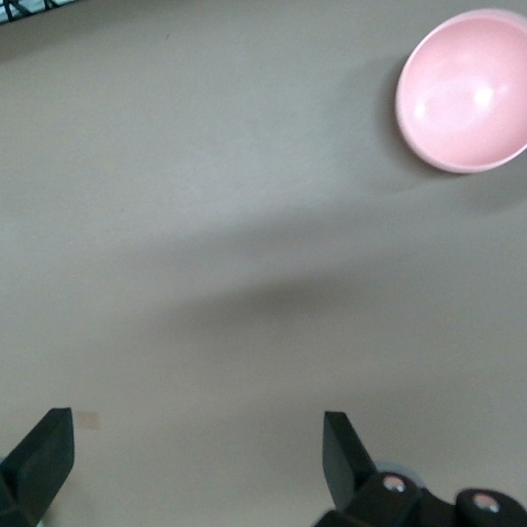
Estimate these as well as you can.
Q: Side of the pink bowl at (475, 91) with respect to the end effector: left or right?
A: right
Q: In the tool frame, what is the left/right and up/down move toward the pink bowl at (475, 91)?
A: right by 25.3 cm and up by 19.9 cm
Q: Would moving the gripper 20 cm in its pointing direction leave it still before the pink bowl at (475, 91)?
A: yes
